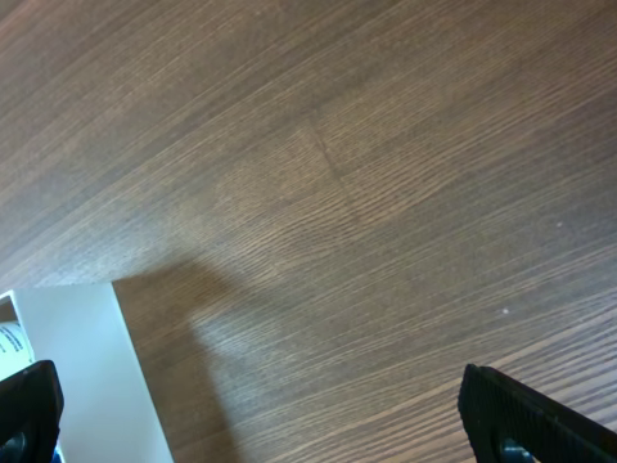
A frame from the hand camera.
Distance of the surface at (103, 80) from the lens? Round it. 38 cm
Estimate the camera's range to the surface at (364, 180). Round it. 32 cm
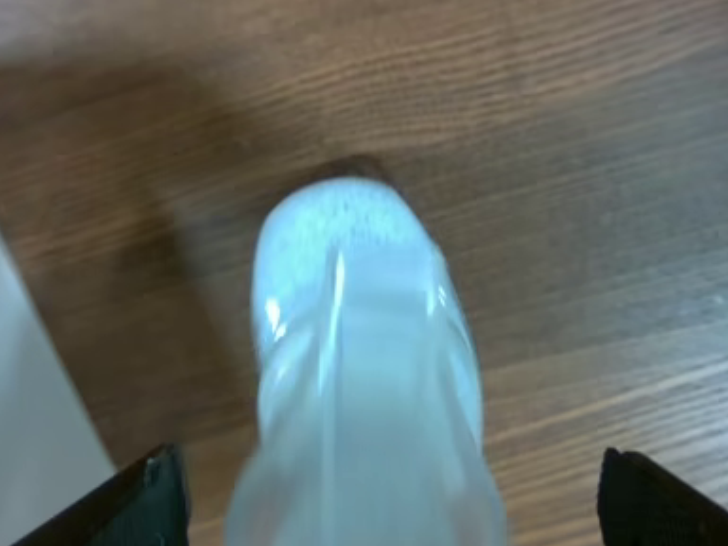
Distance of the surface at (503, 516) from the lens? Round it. 25 cm
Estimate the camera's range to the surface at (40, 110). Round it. 23 cm
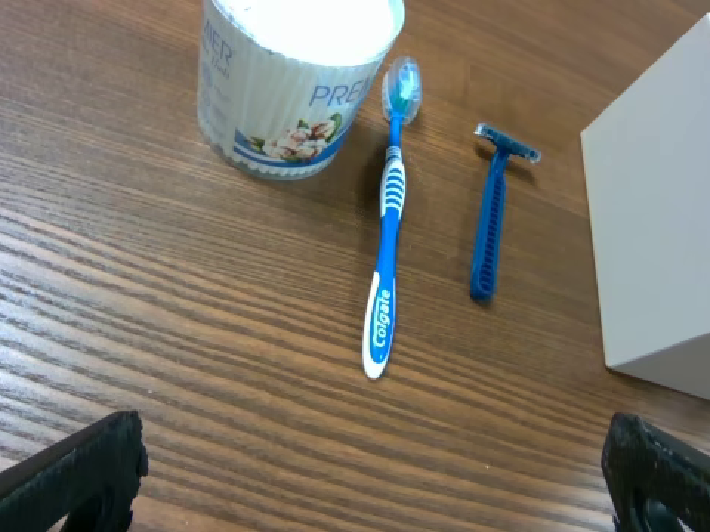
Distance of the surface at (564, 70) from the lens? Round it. 38 cm
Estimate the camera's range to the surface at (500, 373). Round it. 23 cm
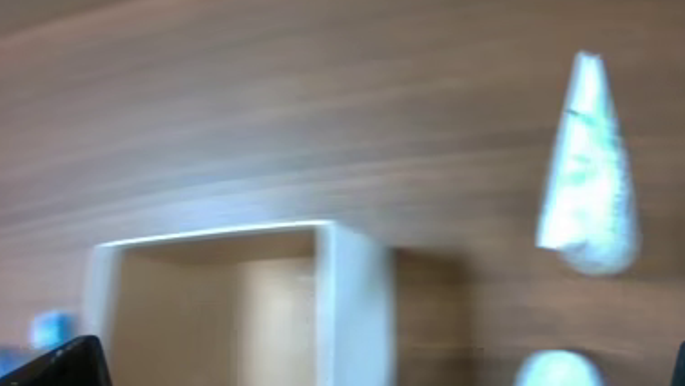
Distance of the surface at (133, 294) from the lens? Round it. 47 cm
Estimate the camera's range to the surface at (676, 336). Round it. 35 cm
